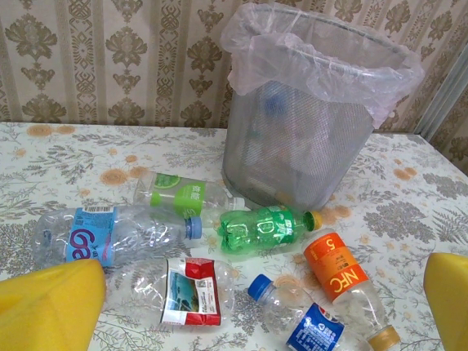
To grab the crushed red-labelled bottle seen at column 192, row 290 from the side while staying clear of the green bottle seen at column 265, row 229, approach from its right or left side, camera's view?
Answer:
left
A tool is carried from the crushed red-labelled bottle seen at column 192, row 290 straight over to the orange bottle seen at column 343, row 273. Does it head left or right in the picture?
Answer:
right
Turn this picture upside down. Is the orange bottle seen at column 343, row 273 then on the right or left of the green bottle seen at column 265, row 229?
Answer:
left
